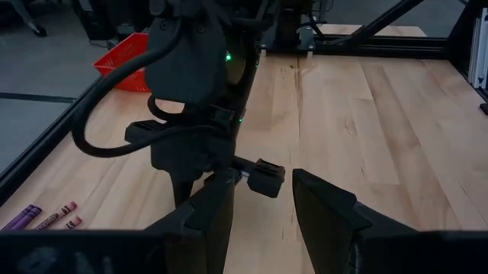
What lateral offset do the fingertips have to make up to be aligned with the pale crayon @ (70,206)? left by 23.6 centimeters
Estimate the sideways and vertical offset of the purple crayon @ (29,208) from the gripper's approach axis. left by 28.5 centimeters, down by 13.2 centimeters
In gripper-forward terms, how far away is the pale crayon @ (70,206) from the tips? 16.8 centimeters
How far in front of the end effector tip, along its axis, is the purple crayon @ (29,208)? 16.3 centimeters
